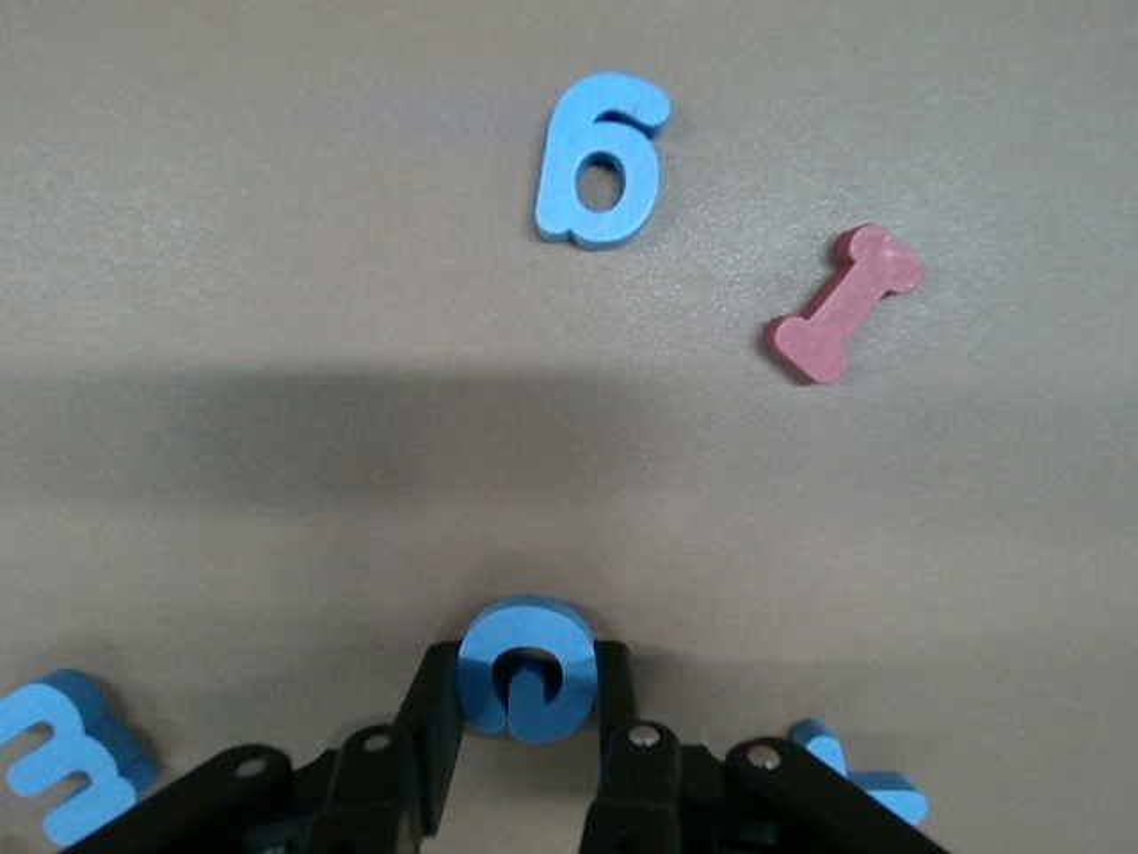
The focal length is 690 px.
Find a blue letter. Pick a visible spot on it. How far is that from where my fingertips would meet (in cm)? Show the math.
Where the fingertips would meet: at (527, 680), depth ≈ 16.4 cm
Blue letter: at (607, 120), depth ≈ 13.9 cm
Ahead = object depth − fingertip depth = 13.9 − 16.4 = -2.5 cm
Right of the fingertips ≈ 1.8 cm
Down from the fingertips ≈ -12.2 cm
Straight-line distance = √(ahead² + right² + down²) = √((-2.5)² + 1.8² + (-12.2)²) = 12.6 cm
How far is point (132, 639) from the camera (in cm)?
15.7
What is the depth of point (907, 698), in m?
0.155
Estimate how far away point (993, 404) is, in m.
0.147
